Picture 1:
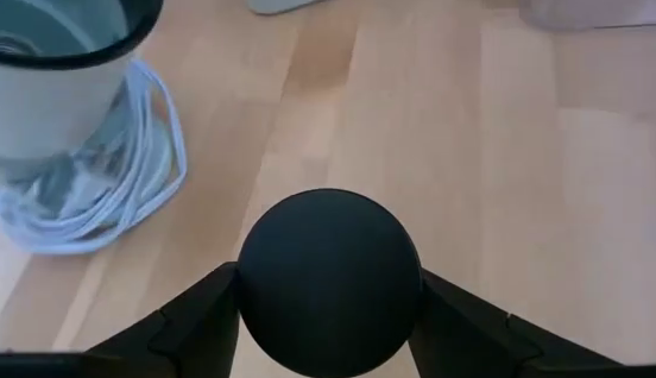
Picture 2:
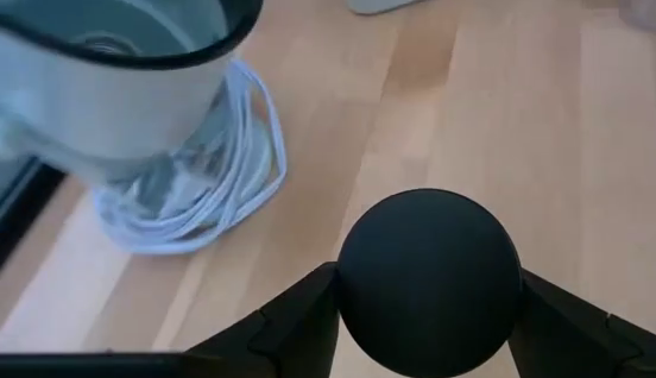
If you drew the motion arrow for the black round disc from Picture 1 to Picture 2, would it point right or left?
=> right
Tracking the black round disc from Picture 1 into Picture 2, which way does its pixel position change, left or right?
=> right
